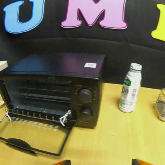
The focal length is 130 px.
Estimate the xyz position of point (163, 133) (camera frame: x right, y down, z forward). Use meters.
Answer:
(0.266, 0.183, 0.333)

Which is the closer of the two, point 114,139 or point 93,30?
point 114,139

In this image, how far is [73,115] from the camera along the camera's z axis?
365mm

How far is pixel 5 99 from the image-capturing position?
0.403m

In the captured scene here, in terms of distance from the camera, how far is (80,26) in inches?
26.06

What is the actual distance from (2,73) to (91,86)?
0.945 ft

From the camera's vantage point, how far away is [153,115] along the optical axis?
0.424 meters

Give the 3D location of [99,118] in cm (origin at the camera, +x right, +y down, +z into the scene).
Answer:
(5.9, 14.1, 42.5)

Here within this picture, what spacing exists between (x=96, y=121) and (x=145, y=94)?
0.331 meters

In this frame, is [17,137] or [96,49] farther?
[96,49]

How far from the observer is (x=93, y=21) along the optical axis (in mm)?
642

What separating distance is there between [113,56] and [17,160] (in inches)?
28.56

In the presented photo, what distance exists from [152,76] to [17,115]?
0.801m

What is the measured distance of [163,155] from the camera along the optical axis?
25.4cm

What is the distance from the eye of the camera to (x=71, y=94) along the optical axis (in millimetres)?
328

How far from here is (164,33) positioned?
618 mm

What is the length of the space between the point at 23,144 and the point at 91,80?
25.9cm

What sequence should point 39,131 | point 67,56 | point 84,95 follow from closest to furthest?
point 84,95 → point 39,131 → point 67,56

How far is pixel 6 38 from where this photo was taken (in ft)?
2.332

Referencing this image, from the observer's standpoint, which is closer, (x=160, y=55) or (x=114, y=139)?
(x=114, y=139)

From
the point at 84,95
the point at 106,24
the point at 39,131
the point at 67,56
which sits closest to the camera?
the point at 84,95

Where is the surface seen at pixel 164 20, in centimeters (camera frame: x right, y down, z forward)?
(44.6, -47.4, 57.4)

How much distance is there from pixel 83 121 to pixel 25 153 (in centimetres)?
21.2
